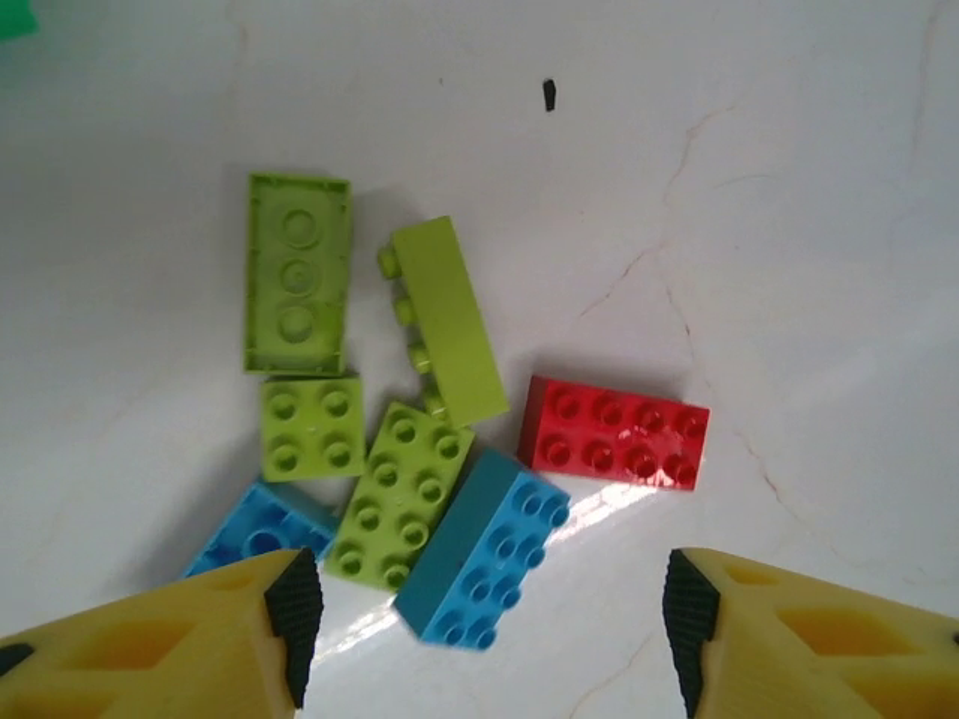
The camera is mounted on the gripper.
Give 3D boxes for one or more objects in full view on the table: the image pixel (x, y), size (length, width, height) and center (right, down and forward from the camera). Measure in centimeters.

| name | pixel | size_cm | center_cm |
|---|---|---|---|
| blue toy brick | [498, 526] | [6.2, 3.7, 3.2] | [0.2, 6.4, 20.3] |
| red toy brick | [573, 429] | [6.5, 3.1, 2.3] | [4.7, 2.6, 21.4] |

